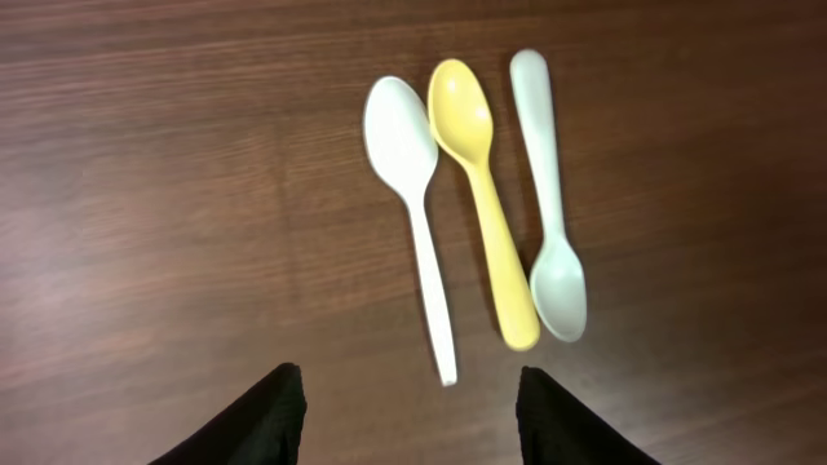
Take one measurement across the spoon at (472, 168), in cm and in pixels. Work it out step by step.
Physical size ≈ 15.8 cm
Opposite edges: (445, 60), (517, 349)
Size in the image = √((517 - 445)² + (349 - 60)²) = 298 px
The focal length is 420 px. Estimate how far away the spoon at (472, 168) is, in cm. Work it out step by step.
Depth = focal length · physical size / size in the image = 420 · 15.8 / 298 = 22.3 cm
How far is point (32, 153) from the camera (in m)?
0.197
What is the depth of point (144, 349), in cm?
20.6
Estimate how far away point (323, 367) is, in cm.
22.0
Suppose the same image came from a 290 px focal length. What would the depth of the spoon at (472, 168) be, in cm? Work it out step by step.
Depth = focal length · physical size / size in the image = 290 · 15.8 / 298 = 15.4 cm
